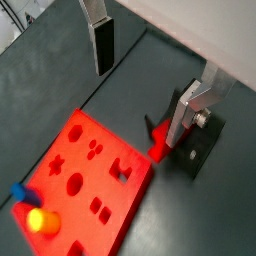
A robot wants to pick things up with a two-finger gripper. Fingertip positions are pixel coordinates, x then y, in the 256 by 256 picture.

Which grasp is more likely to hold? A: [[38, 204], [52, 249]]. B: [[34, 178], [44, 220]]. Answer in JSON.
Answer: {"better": "A", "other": "finger_hits_object"}

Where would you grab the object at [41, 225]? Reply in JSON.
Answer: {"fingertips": [[42, 242], [51, 203]]}

